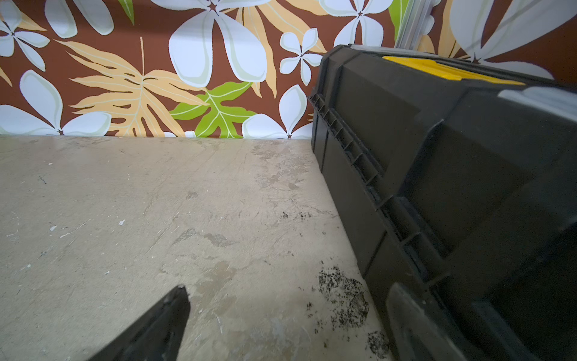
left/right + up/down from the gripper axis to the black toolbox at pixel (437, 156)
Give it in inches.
3.6 right and 1.7 up
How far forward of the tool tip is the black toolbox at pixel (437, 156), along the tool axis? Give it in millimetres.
54
